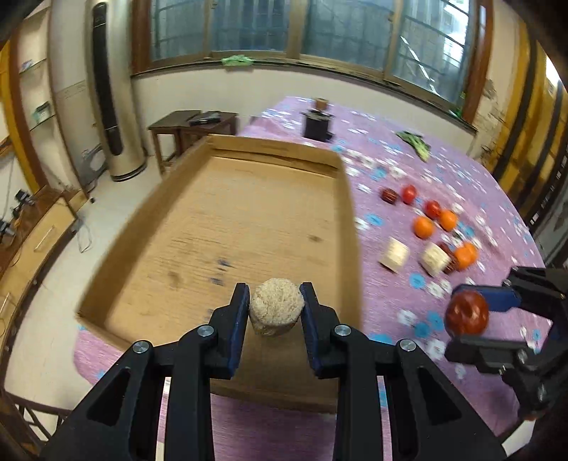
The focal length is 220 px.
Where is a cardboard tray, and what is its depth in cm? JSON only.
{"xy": [345, 199], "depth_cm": 24.6}
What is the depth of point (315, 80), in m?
1.13
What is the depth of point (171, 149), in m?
1.63
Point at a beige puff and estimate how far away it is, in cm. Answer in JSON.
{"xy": [277, 311], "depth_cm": 9.6}
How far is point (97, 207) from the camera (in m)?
1.30
